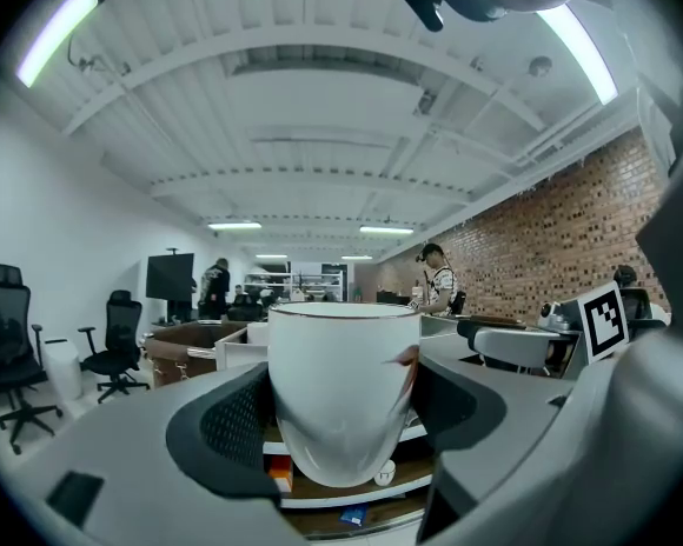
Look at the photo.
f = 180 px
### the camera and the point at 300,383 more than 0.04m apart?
yep

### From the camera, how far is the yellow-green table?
yellow-green table not visible

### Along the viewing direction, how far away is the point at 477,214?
~2.69m

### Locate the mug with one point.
340,388

